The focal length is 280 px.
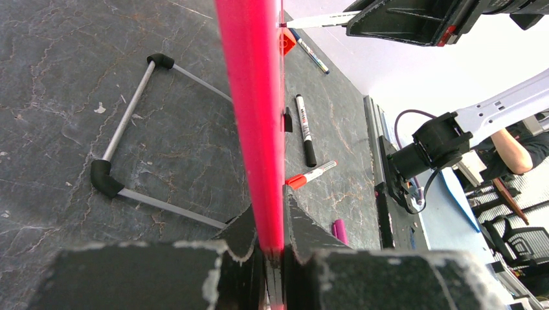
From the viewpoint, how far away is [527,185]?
8.881 ft

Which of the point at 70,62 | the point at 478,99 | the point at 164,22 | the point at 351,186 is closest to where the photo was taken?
the point at 70,62

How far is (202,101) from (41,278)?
7.68 inches

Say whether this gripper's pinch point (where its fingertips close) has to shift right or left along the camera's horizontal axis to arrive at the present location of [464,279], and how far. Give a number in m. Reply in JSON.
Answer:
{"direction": "right", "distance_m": 0.024}

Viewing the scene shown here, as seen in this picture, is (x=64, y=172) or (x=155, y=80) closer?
(x=64, y=172)

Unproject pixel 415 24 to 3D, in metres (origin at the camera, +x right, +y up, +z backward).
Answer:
(0.124, 0.120, -0.253)

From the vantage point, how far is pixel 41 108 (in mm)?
174

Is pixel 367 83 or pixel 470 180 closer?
pixel 367 83

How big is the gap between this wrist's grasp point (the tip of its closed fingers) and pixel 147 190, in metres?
0.101

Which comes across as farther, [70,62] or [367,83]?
[367,83]

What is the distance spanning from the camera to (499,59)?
70.6cm

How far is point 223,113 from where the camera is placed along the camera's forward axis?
30.0cm

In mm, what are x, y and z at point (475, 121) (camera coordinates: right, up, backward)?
(342, 60, -484)

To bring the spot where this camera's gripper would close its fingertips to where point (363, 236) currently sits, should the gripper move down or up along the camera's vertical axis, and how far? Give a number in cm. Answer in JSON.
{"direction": "down", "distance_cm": 8.9}

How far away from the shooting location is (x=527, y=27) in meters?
0.286

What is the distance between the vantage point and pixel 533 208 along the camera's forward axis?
8.826 ft

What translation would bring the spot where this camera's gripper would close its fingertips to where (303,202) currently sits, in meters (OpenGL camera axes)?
(0.030, -0.034, -0.168)

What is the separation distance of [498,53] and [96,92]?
0.871m

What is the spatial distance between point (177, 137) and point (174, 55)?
10.7 centimetres

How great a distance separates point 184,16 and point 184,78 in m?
0.114

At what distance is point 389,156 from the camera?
59.0 centimetres

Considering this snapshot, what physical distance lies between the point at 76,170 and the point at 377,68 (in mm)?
757

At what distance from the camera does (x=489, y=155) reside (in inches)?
55.19

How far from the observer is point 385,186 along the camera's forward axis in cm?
51.3

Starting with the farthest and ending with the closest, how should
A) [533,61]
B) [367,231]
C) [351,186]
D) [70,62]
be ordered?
[533,61] → [351,186] → [367,231] → [70,62]

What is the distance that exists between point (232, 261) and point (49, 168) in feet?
0.567

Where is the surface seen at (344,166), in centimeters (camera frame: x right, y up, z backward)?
(10.2, -1.6, -44.3)
